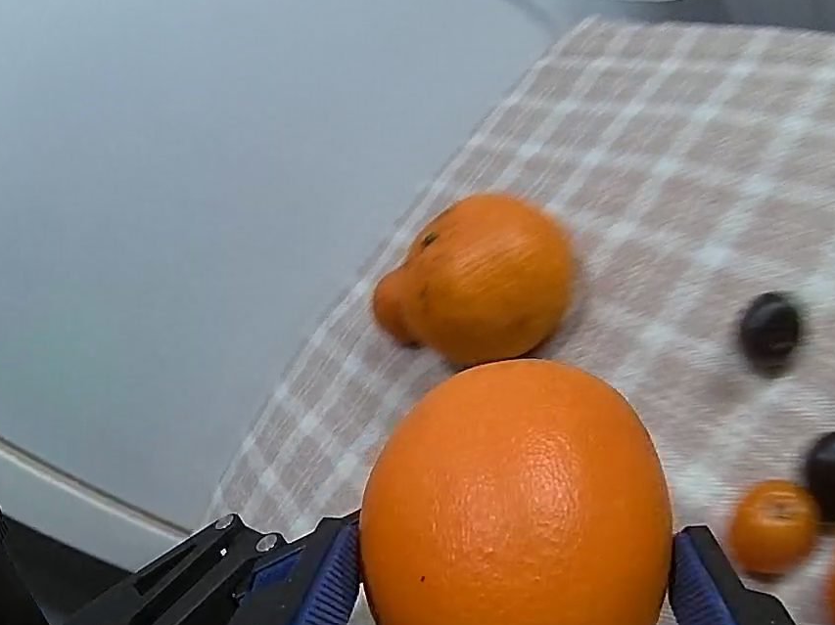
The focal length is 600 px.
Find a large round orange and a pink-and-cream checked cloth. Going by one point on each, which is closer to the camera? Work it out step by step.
Large round orange: at (516, 506), depth ≈ 9.7 cm
Pink-and-cream checked cloth: at (712, 166), depth ≈ 24.0 cm
Depths: 9.7 < 24.0
Answer: large round orange
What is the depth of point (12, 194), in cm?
22.8
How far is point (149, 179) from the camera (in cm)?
27.5
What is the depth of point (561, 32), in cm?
39.5
